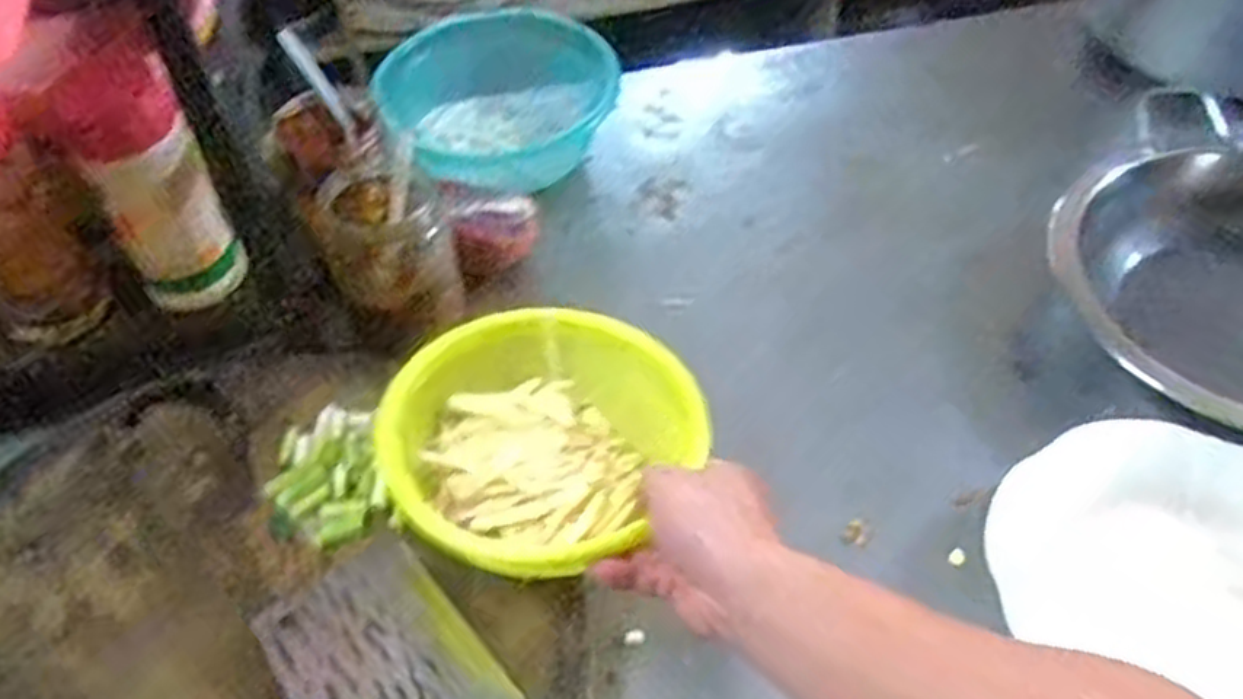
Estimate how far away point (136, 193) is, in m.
0.637
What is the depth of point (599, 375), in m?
0.579
